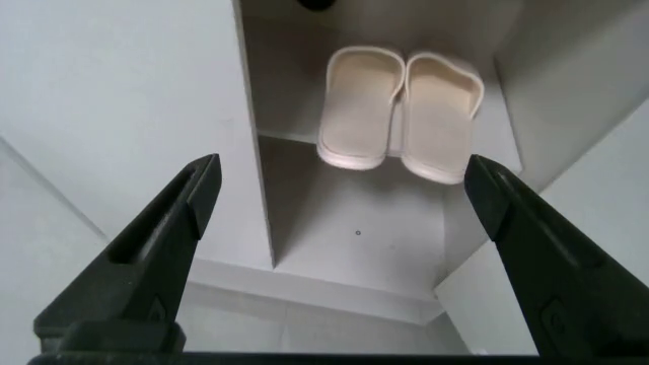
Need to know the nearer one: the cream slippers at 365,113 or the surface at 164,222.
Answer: surface at 164,222
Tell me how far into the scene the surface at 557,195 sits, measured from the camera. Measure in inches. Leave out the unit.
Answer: 10.6
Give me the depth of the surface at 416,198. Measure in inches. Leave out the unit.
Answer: 20.9
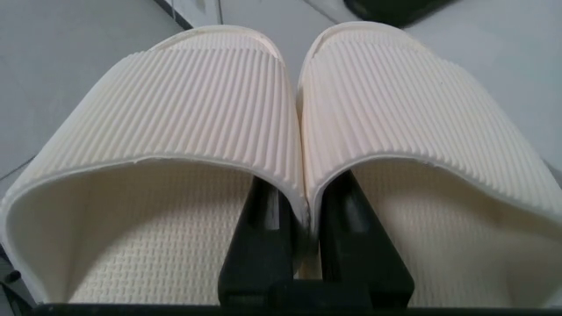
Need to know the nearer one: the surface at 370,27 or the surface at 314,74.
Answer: surface at 314,74
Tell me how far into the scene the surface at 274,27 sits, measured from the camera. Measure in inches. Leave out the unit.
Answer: 24.5
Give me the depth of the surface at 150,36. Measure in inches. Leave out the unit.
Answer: 49.4
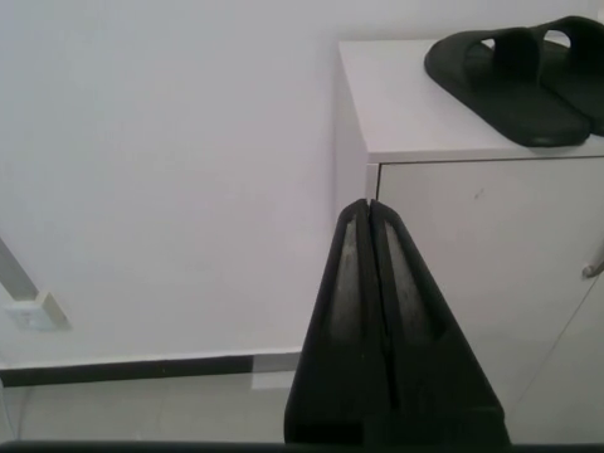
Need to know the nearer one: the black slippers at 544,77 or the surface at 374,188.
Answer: surface at 374,188
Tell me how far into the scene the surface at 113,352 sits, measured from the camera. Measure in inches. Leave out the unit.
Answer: 33.2
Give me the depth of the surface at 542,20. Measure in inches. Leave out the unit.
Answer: 18.4
